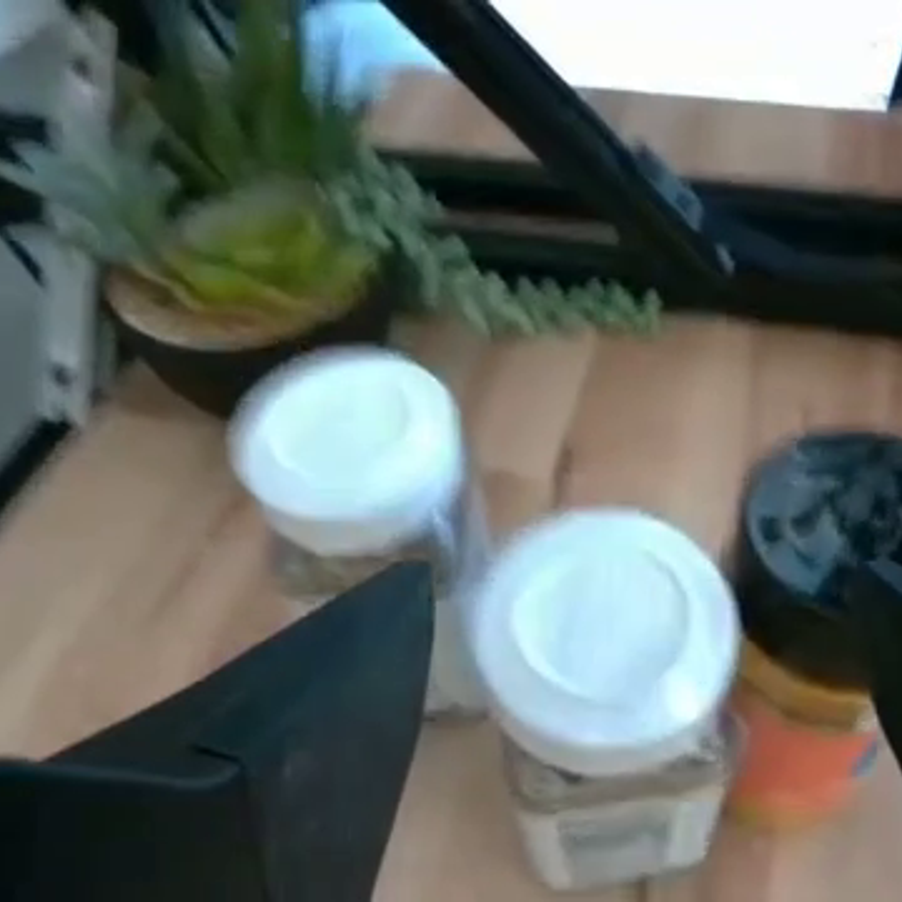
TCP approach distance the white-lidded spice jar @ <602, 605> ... 0.028m.
